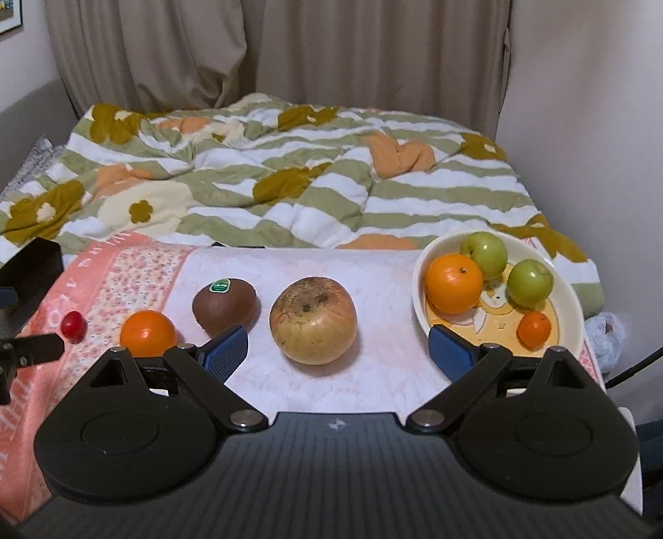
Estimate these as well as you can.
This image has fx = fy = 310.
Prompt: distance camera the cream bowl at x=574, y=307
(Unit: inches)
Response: Approximately 10.4 in

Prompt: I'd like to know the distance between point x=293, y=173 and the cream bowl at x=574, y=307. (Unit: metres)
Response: Approximately 0.673 m

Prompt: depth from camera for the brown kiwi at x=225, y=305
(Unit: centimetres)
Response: Approximately 26.0 cm

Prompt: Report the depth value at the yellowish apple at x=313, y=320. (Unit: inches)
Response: Approximately 8.9 in

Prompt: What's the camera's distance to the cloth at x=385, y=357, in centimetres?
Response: Approximately 26.7 cm

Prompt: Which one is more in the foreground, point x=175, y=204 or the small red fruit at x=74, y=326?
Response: The small red fruit at x=74, y=326

